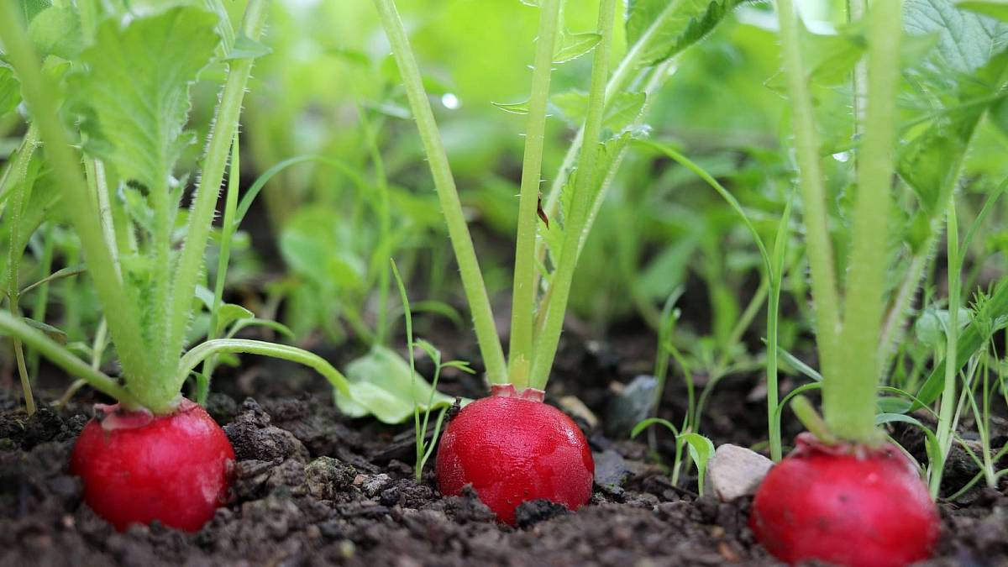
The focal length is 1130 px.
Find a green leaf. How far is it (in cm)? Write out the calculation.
Pixel: (143, 89)
Edge pixels: (115, 167), (171, 8)
Size in the image = sqrt((171 - 115)**2 + (167 - 8)**2) = 169 px
True size ~ 2.8 cm
Distance = focal length * true size / size in the image = 1130 * 2.8 / 169 = 18.7 cm
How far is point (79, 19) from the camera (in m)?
0.199
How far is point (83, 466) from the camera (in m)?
0.184
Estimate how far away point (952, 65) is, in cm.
19.3
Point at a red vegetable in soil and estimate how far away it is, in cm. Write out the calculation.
Pixel: (846, 507)
Edge pixels: (755, 500), (937, 516)
Size in the image = sqrt((937 - 755)**2 + (516 - 500)**2) = 183 px
True size ~ 2.8 cm
Distance = focal length * true size / size in the image = 1130 * 2.8 / 183 = 17.3 cm
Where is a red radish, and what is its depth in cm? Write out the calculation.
Pixel: (153, 467)
Edge pixels: (70, 463), (230, 469)
Size in the image = sqrt((230 - 70)**2 + (469 - 463)**2) = 160 px
True size ~ 2.6 cm
Distance = focal length * true size / size in the image = 1130 * 2.6 / 160 = 18.4 cm
